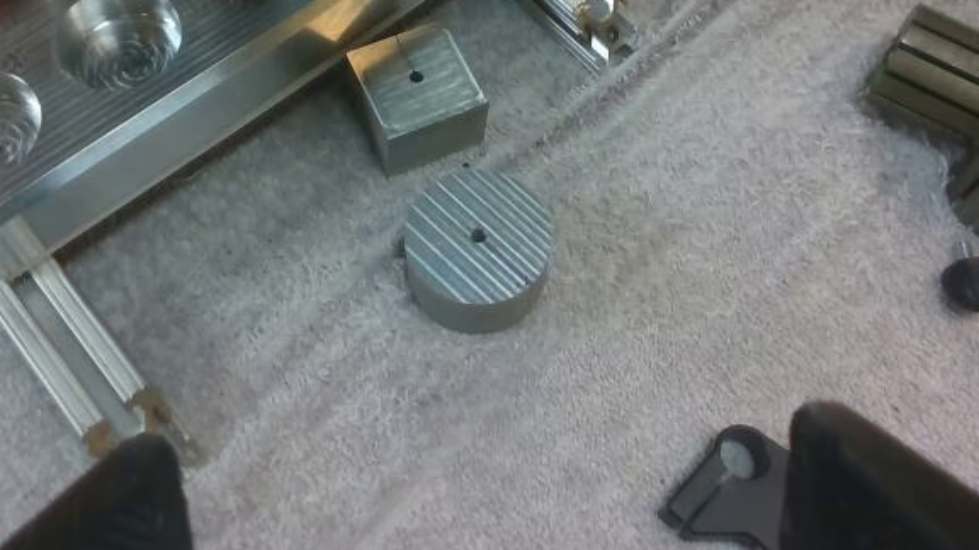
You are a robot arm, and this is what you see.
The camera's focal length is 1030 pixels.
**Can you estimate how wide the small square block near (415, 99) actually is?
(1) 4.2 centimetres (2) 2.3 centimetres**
(1)

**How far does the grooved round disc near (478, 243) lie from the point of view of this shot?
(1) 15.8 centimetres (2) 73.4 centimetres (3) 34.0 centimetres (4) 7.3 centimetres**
(3)

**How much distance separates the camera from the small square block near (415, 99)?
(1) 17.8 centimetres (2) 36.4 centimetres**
(2)

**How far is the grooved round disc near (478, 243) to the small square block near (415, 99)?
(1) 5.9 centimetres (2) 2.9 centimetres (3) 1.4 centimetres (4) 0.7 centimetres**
(1)

